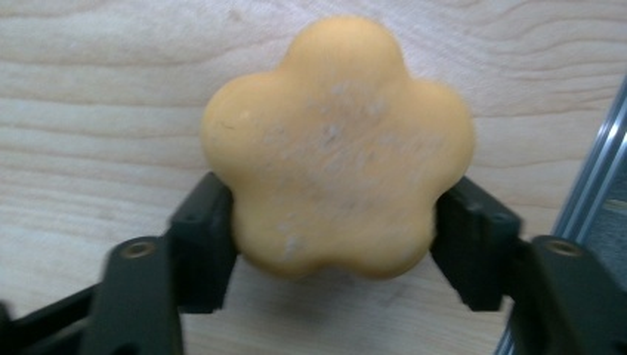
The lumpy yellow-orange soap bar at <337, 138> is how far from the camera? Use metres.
0.068 metres or so.

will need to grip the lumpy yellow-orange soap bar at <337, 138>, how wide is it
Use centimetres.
I'd put it at 5.9 centimetres.

